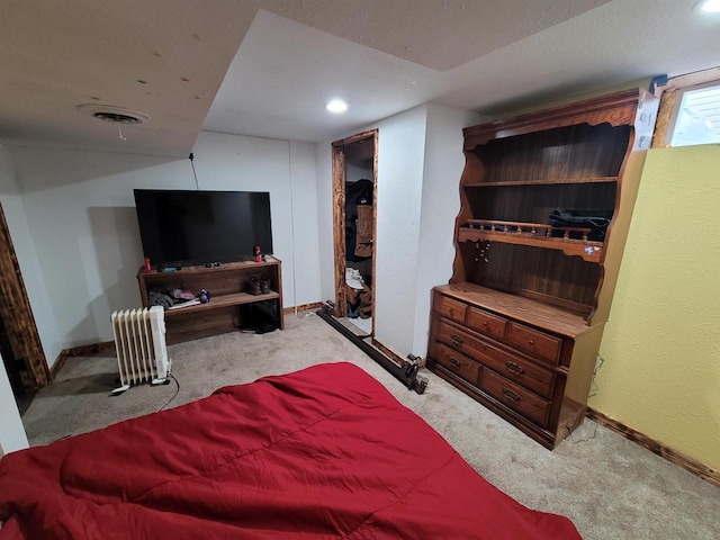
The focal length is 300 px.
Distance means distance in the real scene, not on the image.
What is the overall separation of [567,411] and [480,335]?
0.67 m

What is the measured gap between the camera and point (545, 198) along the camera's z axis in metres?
2.24

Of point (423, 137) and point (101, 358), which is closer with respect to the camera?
point (423, 137)

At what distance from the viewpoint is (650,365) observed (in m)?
1.88

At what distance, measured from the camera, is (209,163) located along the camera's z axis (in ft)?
10.5

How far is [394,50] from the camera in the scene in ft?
3.23

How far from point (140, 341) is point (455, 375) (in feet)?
8.50

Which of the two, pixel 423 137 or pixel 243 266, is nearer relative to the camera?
pixel 423 137

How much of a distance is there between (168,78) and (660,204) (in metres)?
2.57

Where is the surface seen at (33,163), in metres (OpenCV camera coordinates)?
(-2.76, -0.90, 2.51)

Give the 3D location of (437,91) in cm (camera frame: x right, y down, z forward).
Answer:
(51, -117, 196)

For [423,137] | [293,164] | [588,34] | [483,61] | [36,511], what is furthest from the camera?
[293,164]

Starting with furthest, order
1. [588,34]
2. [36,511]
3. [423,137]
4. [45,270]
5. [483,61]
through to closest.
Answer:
[45,270], [423,137], [483,61], [588,34], [36,511]

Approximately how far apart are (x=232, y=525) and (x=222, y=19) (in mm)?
1320

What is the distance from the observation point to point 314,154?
3738mm

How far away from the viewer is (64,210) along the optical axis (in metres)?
2.67

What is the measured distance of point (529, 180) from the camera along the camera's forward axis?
221 cm

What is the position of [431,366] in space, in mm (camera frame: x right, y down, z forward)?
(644, 867, 2684)

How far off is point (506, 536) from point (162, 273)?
3085 mm

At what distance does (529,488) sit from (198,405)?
69.0 inches

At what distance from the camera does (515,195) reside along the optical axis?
2.42m

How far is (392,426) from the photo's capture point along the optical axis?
3.92 ft

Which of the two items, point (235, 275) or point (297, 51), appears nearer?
point (297, 51)
